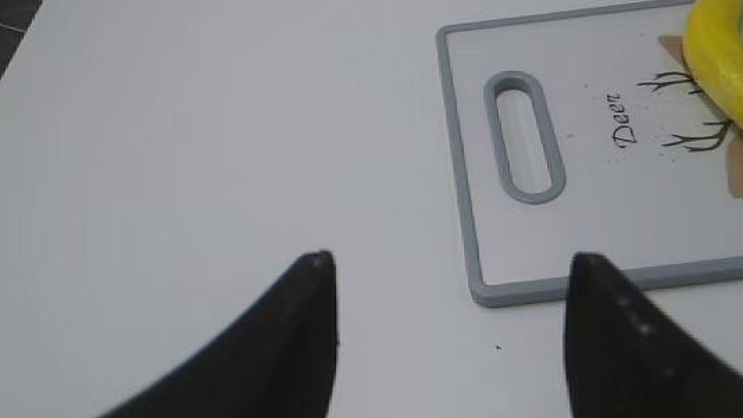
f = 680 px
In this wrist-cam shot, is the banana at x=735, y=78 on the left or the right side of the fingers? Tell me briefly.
Going by the photo, right.
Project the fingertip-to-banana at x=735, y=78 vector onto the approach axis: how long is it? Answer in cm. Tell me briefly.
30.5 cm along the approach axis.
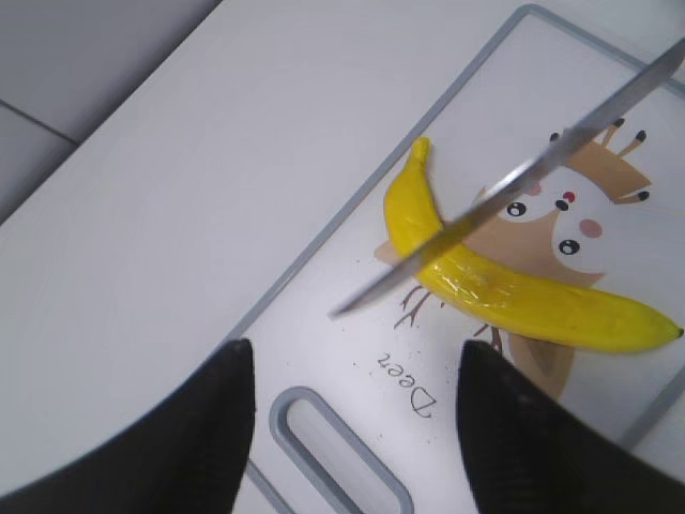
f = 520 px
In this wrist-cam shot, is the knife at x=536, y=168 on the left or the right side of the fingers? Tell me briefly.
Going by the photo, right.
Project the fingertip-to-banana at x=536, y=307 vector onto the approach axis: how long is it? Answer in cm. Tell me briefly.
15.9 cm along the approach axis.
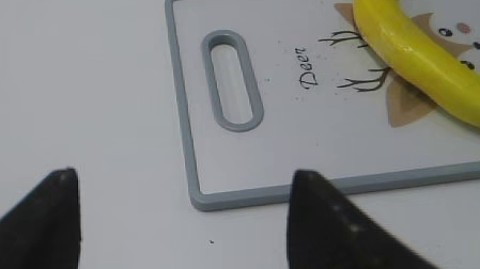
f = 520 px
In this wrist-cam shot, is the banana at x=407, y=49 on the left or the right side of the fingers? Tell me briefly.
Going by the photo, right.
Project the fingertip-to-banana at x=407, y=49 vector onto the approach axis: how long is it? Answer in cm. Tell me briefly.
29.2 cm along the approach axis.
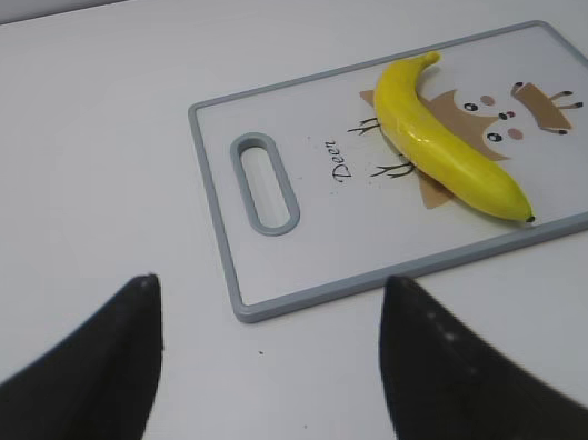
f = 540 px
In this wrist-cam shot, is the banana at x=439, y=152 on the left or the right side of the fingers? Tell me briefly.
Going by the photo, right.
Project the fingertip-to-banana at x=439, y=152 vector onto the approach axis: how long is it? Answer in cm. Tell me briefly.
28.9 cm along the approach axis.
